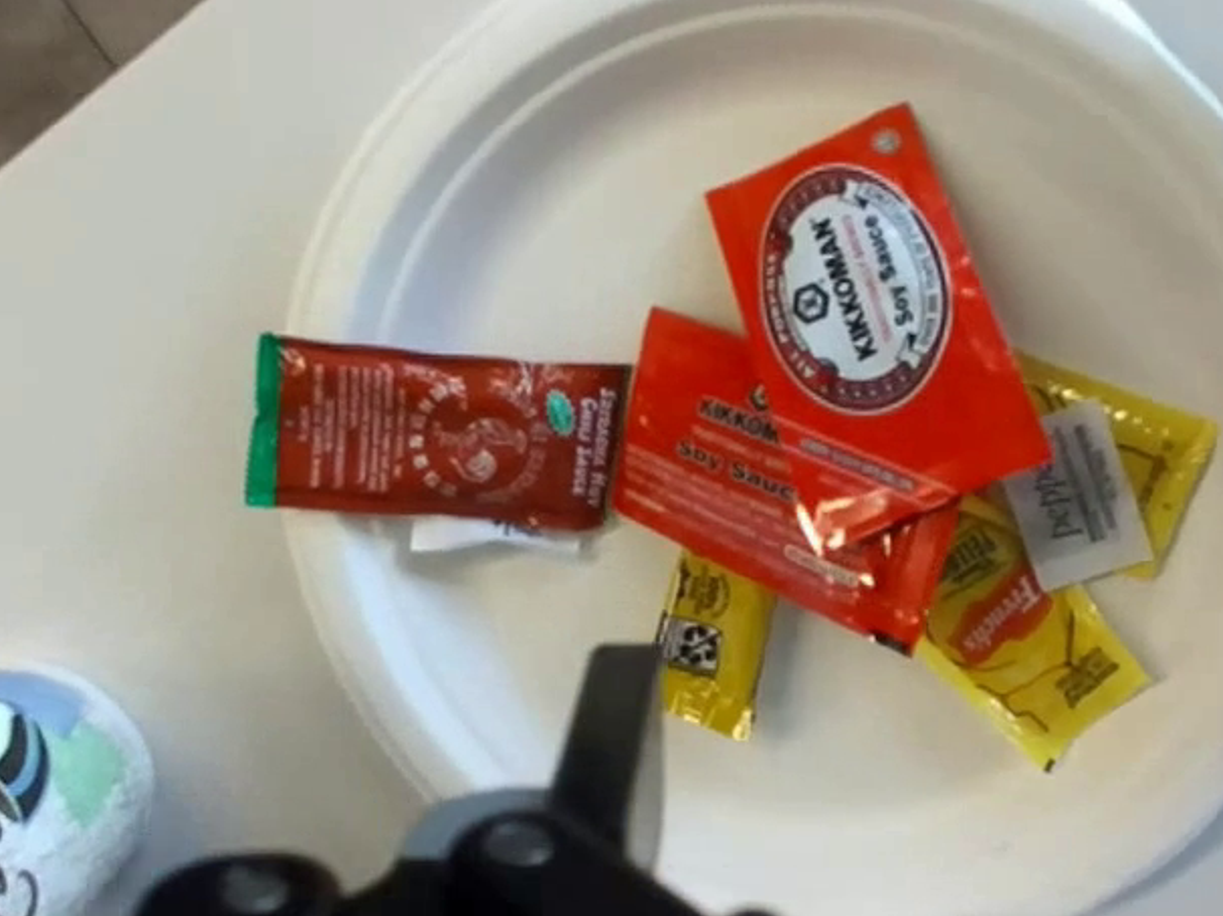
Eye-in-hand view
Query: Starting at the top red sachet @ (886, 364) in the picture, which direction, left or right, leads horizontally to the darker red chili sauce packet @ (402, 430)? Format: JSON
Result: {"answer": "left"}
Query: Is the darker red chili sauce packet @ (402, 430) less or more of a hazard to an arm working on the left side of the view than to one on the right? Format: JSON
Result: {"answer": "more"}
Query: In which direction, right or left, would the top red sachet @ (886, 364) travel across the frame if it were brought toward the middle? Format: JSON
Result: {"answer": "left"}
